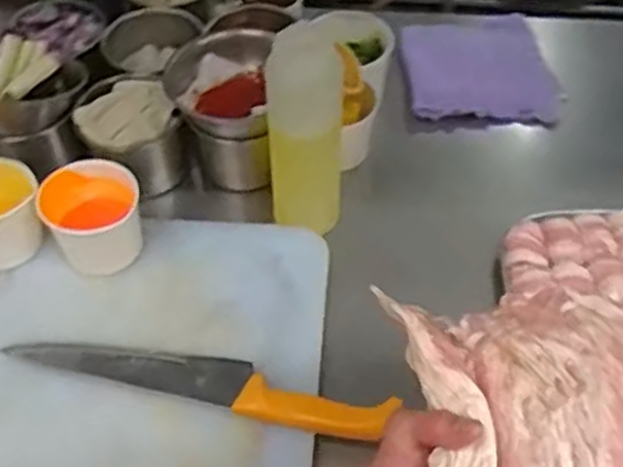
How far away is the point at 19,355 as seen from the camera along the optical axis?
2.366ft

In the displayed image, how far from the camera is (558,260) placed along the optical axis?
775 mm

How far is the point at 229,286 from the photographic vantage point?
2.467 feet

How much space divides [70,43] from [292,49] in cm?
35.5

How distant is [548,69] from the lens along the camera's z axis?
3.439 feet

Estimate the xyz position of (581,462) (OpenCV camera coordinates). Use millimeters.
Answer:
(156, 133, 455)

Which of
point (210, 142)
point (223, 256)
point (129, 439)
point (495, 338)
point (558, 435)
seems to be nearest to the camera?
point (558, 435)

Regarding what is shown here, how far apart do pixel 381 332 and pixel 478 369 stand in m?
0.217

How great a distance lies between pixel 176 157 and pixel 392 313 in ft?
1.352

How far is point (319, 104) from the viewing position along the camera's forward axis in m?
0.732

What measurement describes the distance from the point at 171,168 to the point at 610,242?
46.4 cm

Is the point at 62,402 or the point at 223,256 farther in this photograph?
the point at 223,256

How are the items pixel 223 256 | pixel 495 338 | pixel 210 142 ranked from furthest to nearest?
1. pixel 210 142
2. pixel 223 256
3. pixel 495 338

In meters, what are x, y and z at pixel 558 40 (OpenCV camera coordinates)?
(0.325, -0.254, 1.045)

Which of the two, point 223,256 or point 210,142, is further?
point 210,142

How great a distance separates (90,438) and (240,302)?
179 mm

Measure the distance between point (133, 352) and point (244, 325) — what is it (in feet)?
0.338

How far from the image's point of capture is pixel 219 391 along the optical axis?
681 mm

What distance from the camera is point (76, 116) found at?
0.833m

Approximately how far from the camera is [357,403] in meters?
0.687

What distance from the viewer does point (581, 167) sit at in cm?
114.2

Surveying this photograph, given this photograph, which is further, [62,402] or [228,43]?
[228,43]

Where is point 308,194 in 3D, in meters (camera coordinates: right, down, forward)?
(-0.003, -0.039, 0.804)
